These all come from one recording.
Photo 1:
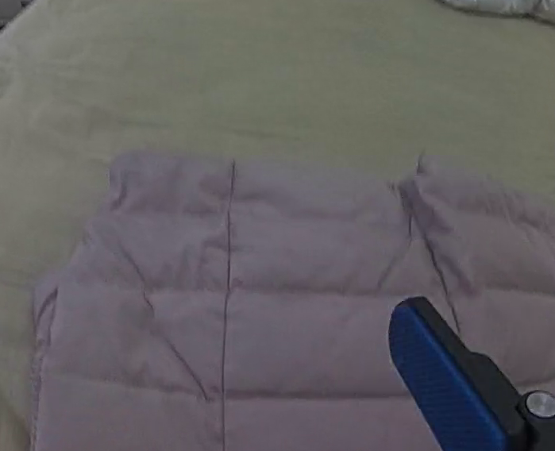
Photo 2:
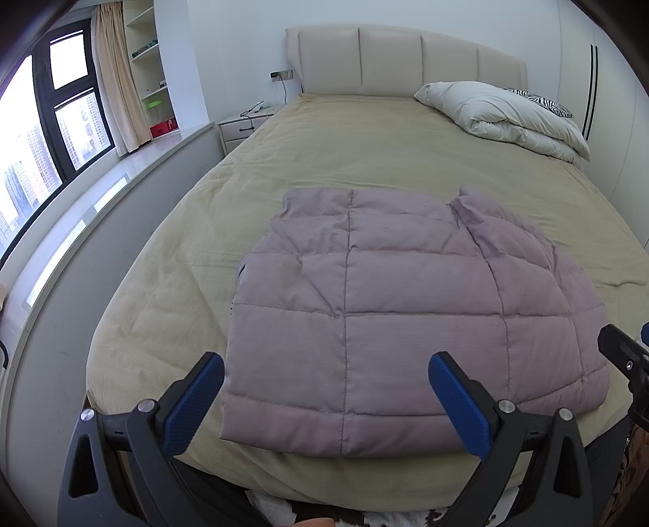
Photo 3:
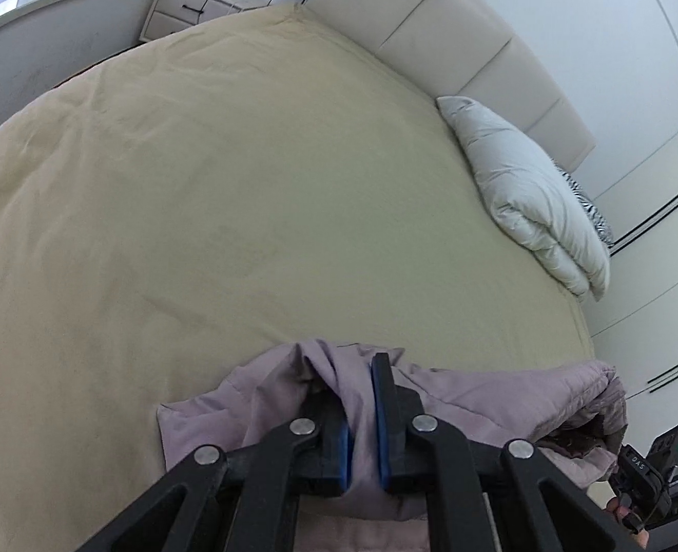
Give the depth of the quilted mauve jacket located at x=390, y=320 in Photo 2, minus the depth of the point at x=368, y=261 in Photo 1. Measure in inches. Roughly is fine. -5 in
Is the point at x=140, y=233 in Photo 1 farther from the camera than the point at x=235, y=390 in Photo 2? yes
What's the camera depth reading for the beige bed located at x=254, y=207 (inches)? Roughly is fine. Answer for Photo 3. about 13 in
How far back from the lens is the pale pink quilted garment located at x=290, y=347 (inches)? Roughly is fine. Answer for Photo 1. about 12 in
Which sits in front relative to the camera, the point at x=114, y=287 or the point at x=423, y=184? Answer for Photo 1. the point at x=114, y=287
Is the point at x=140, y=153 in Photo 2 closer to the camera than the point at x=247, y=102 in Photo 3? no
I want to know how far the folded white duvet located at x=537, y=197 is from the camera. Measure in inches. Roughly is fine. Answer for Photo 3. about 33 in
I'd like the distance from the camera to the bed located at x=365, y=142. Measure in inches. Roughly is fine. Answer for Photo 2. about 29 in
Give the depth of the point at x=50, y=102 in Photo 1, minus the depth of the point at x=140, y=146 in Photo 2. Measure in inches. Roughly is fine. -37 in
